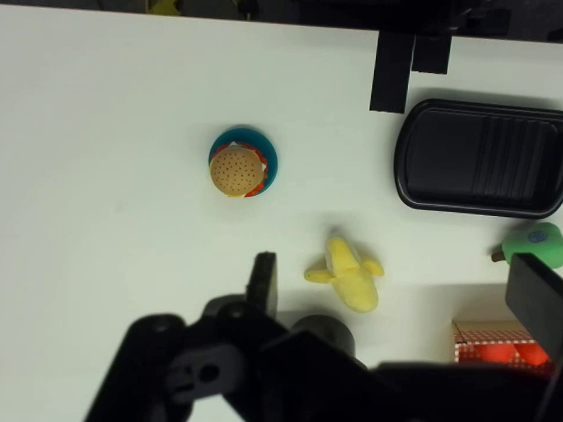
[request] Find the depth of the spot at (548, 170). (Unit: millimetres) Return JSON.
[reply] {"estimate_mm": 606}
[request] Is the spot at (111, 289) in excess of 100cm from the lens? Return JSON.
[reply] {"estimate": false}
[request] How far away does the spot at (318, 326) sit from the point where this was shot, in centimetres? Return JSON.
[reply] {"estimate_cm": 64.6}
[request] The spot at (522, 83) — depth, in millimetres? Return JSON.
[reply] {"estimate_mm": 587}
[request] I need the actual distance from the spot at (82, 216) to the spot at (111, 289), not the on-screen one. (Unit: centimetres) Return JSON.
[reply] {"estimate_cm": 12.3}
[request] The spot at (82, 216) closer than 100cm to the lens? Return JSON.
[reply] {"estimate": true}
